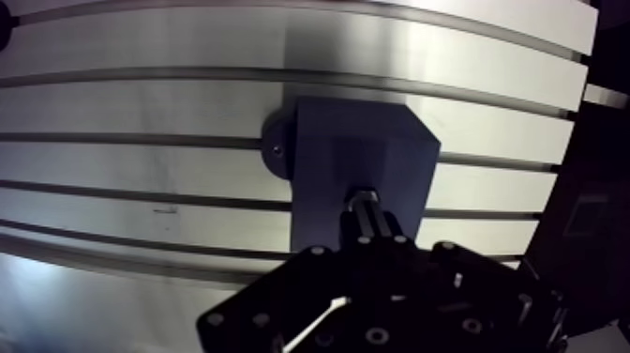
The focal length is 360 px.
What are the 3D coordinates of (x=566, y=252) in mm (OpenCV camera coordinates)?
(1488, 403, 1586)

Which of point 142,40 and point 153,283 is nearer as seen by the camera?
point 142,40

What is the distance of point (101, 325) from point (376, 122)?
36.0 cm

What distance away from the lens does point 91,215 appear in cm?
28.1

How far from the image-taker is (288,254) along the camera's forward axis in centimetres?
30.5

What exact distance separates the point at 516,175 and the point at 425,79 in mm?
121

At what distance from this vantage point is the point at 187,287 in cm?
30.1

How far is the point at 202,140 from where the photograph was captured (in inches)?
10.09

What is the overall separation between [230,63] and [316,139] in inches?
3.58

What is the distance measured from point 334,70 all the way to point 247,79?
5.7cm

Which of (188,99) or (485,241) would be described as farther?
(485,241)

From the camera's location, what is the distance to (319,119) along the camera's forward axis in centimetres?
19.5

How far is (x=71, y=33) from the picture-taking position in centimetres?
20.7

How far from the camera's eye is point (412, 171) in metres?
0.186

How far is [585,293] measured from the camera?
5.756ft

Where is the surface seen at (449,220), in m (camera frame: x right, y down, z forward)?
(0.125, 0.034, 0.284)

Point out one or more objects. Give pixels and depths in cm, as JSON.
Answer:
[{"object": "screw", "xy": [277, 152], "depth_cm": 24.6}, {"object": "dark blue block", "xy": [361, 154], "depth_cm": 18.1}]

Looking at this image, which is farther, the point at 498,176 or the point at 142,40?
the point at 498,176
